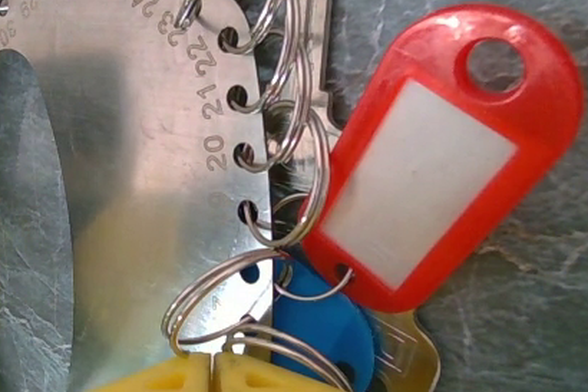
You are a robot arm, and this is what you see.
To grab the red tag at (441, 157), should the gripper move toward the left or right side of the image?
right

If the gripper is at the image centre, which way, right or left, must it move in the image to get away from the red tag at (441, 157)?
left

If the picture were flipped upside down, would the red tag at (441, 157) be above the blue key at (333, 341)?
no

